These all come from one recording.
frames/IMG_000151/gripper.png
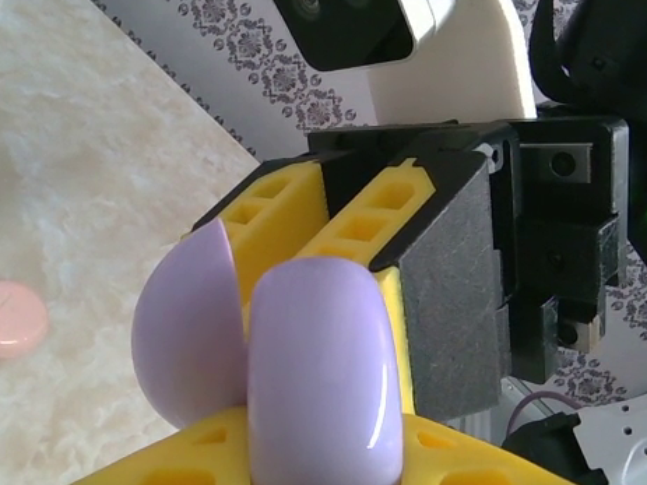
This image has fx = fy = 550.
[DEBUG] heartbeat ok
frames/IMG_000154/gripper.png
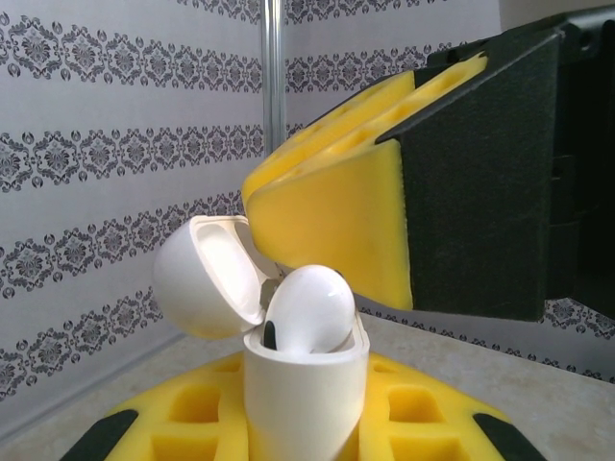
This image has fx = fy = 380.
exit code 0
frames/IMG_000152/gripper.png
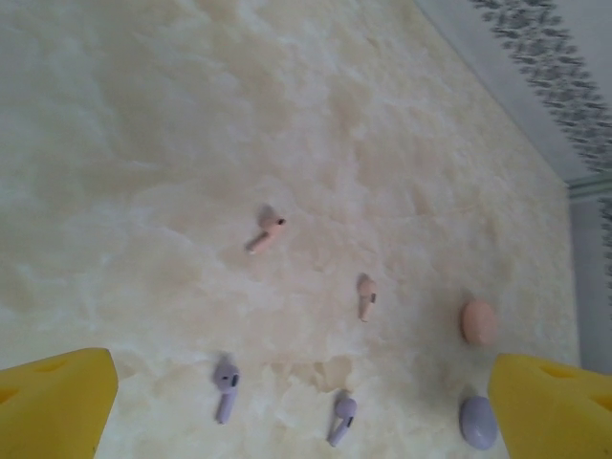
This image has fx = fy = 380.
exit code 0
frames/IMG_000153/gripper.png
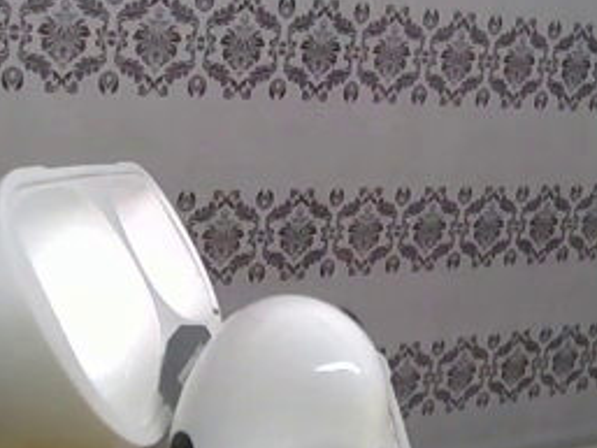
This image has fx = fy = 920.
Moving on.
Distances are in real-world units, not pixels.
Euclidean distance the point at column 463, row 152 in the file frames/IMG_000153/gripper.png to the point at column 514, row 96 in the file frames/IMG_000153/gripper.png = 2.4 inches.
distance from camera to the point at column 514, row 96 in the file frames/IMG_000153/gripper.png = 28.7 inches.
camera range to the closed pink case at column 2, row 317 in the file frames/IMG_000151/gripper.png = 12.3 inches.
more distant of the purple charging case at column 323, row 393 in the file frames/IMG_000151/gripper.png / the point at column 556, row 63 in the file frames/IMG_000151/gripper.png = The point at column 556, row 63 in the file frames/IMG_000151/gripper.png.
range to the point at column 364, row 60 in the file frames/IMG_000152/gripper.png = 14.2 inches.
